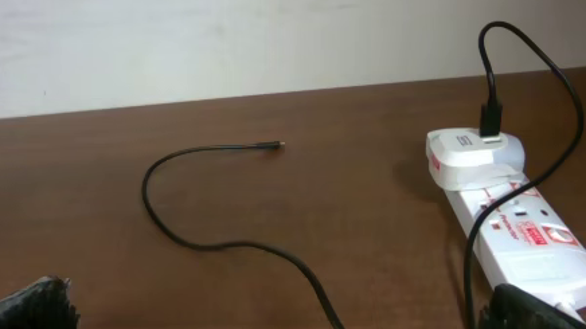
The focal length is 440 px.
Q1. The spot at x=421, y=14 closer than 1000 millimeters to the lens?
A1. yes

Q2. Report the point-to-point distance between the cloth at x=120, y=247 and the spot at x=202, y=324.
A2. not in frame

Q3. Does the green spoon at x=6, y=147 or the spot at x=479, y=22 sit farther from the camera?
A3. green spoon not found

